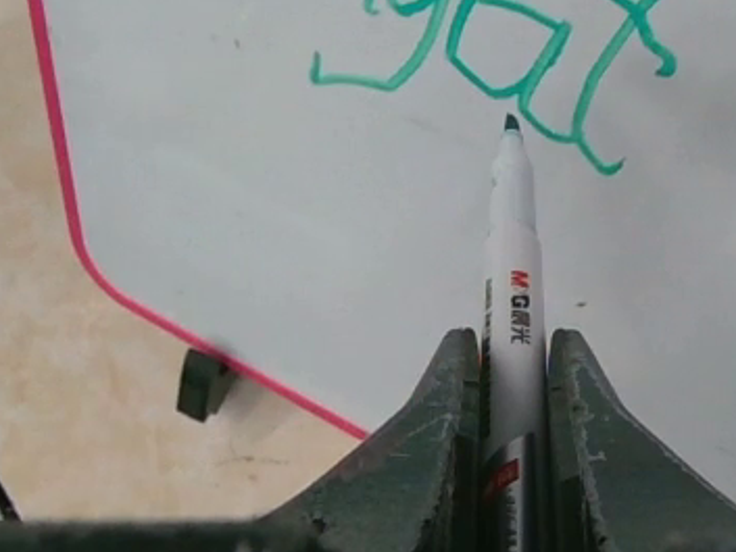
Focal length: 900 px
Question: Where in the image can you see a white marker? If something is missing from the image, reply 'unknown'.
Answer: (x=513, y=273)

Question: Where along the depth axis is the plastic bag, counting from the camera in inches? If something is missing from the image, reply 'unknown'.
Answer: unknown

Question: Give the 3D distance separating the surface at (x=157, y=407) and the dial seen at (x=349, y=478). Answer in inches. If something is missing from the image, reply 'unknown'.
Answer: unknown

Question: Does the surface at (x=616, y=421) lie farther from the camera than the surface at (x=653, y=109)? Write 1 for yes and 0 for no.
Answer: 0

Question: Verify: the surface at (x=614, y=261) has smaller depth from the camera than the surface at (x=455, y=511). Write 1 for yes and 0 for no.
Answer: 0

